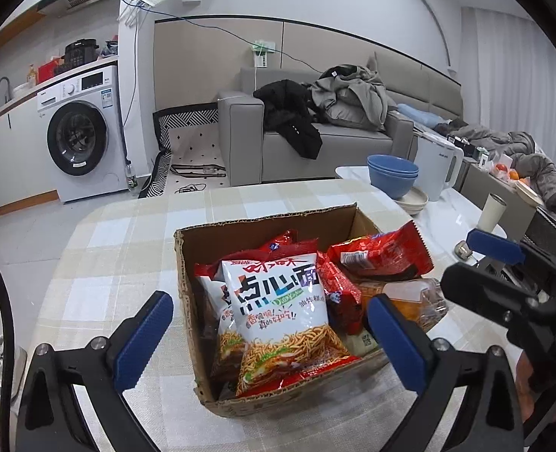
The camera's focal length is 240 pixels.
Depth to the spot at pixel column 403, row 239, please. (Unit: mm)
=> About 199 millimetres.
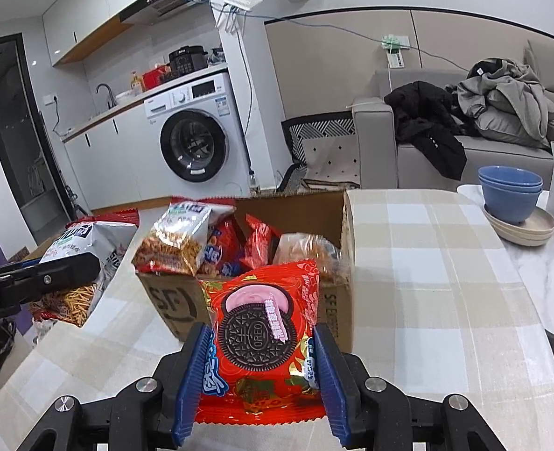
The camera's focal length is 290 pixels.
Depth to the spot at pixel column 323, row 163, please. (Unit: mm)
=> About 2353 millimetres.
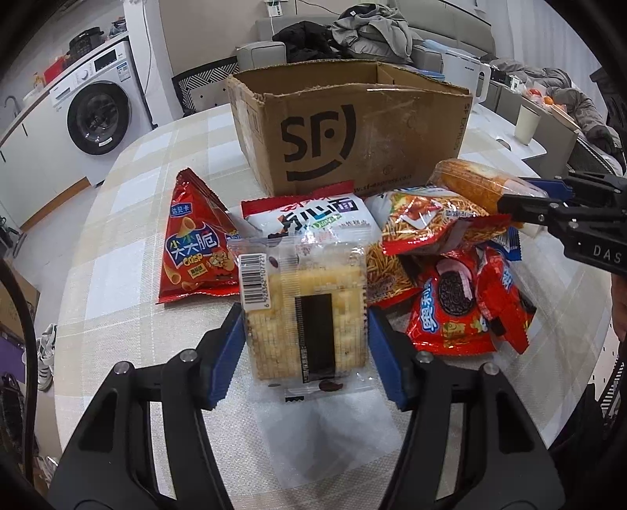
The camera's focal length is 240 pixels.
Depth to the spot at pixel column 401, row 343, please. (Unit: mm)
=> About 83 millimetres.
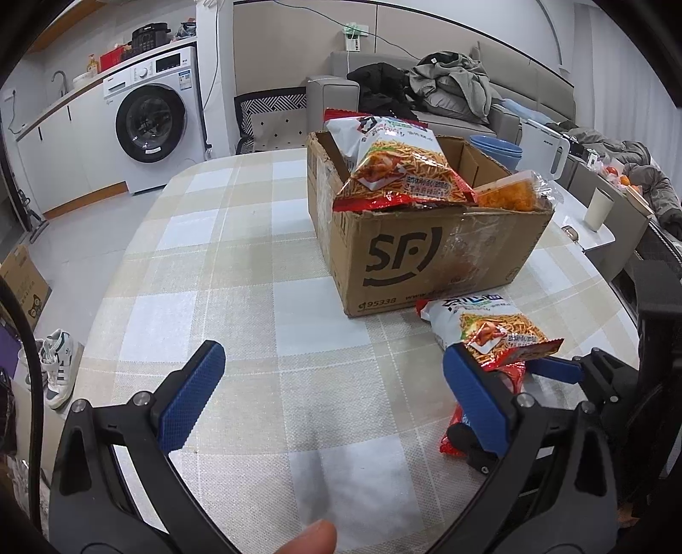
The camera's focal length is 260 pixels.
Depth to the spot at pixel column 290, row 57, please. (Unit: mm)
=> About 1581 millimetres.
